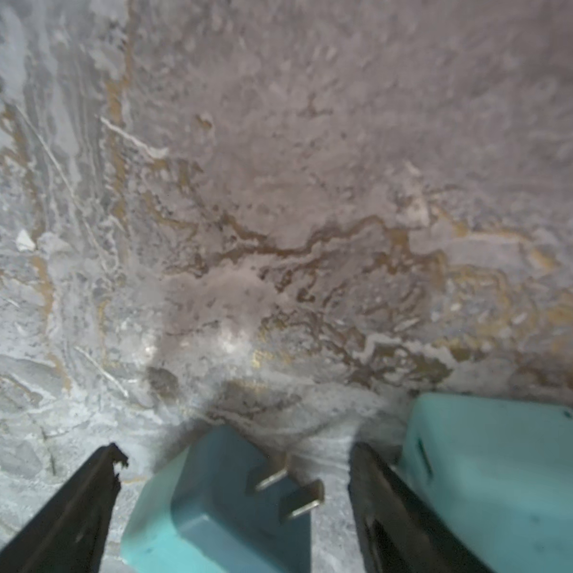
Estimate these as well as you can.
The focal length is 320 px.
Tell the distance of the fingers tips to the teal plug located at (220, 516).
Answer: 16 mm.
